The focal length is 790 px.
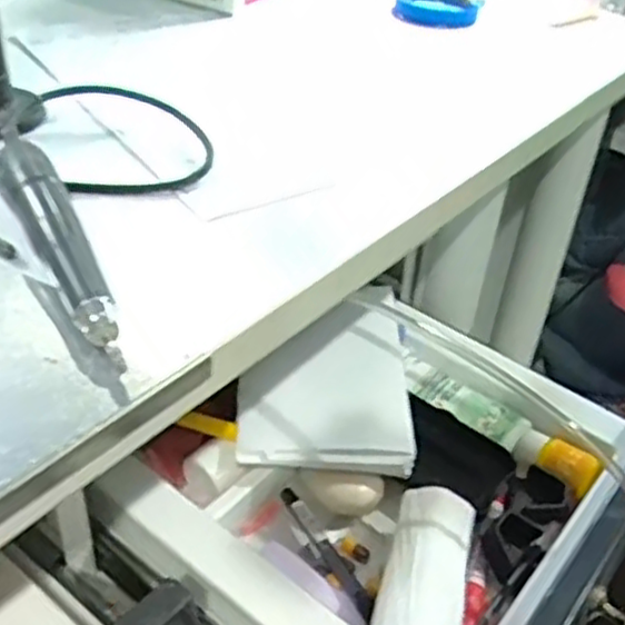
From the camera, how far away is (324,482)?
1.565 ft

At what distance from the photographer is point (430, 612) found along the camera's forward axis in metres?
0.374

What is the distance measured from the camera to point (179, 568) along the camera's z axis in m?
0.420

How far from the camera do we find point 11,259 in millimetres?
377

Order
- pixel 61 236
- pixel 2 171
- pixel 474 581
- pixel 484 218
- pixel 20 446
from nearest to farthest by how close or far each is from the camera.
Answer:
pixel 20 446
pixel 61 236
pixel 2 171
pixel 474 581
pixel 484 218

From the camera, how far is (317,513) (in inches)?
18.75

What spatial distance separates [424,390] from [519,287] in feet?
1.090

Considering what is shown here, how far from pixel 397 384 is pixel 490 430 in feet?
0.226

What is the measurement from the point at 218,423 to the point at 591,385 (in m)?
1.015

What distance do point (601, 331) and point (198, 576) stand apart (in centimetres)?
89.9

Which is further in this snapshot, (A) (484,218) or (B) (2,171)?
(A) (484,218)

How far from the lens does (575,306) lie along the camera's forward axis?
1153 millimetres

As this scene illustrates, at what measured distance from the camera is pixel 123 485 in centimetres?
45.1

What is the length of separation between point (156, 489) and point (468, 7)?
0.558 m

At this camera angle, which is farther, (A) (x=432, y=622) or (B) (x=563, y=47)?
(B) (x=563, y=47)

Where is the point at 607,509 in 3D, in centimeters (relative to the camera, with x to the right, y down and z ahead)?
(15.1, 10.1, 40.5)

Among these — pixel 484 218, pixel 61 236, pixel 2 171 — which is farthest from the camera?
pixel 484 218

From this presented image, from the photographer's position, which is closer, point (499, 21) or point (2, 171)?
point (2, 171)

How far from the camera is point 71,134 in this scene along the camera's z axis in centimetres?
49.1

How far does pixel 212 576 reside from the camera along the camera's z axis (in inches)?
16.18

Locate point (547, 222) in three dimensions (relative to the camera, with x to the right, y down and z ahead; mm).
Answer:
(229, -87, 768)

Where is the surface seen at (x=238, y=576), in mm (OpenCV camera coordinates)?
(-38, 135, 410)

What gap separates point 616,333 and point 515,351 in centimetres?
33.8
